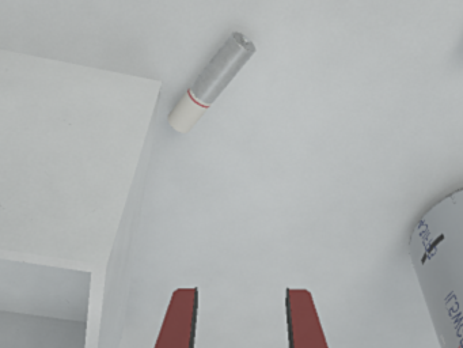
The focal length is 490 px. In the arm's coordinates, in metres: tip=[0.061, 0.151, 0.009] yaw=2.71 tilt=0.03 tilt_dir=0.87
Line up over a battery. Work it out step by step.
Battery: at (211, 82)
Spot straight below the gripper: (245, 100)
Offset right in the picture: about -0.012 m
Offset up in the picture: about 0.014 m
Picture right, in the arm's axes = (cos(yaw), sin(yaw)) = (cos(2.71), sin(2.71)) = (-0.908, 0.418)
Picture up, in the arm's axes = (-sin(yaw), cos(yaw)) = (-0.418, -0.908)
Move = offset right * picture right + offset up * picture up = -0.012 * (-0.908, 0.418) + 0.014 * (-0.418, -0.908) = (0.005, -0.018) m
Target = tip + move = (0.061, 0.151) + (0.005, -0.018) = (0.066, 0.133) m
Distance to move = sqrt(0.005^2 + (-0.018)^2) = 0.019 m
Already lined up (within 0.02 m)? 0.019 < 0.02, so yes
